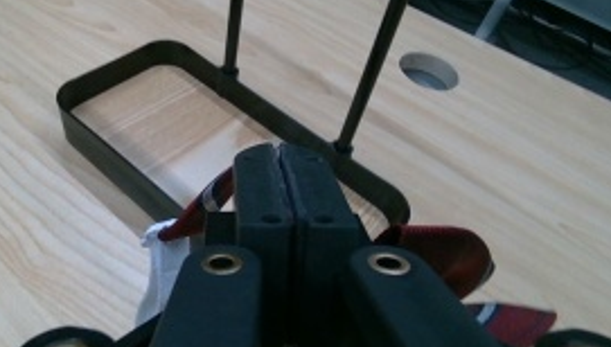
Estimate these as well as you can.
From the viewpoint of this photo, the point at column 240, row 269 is 2.8in away.
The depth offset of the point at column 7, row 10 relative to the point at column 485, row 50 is -4.2in.
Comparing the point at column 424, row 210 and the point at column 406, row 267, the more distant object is the point at column 424, row 210.
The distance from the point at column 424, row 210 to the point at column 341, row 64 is 5.7in.
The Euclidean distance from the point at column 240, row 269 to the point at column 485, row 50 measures 17.3in.
